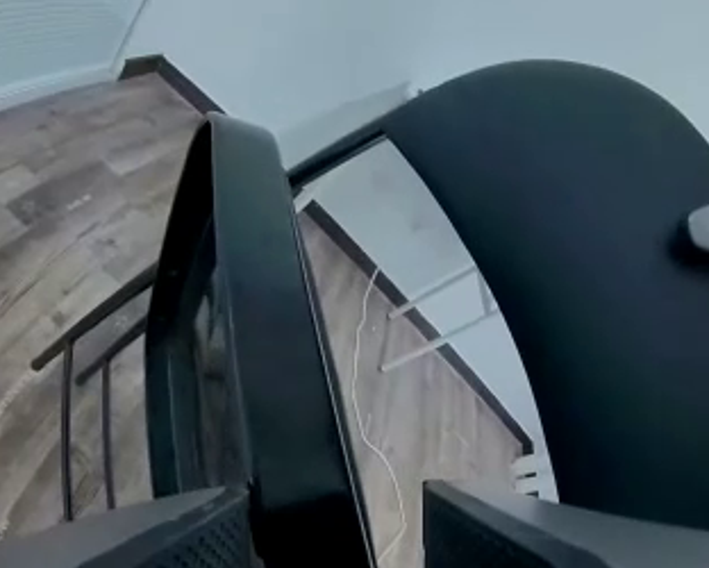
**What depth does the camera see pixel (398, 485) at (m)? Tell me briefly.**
Somewhere near 1.19 meters.

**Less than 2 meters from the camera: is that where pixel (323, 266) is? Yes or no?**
Yes

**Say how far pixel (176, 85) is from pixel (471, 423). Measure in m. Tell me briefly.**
Roughly 2.38 meters in a straight line.

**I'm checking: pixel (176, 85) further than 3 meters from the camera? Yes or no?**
No

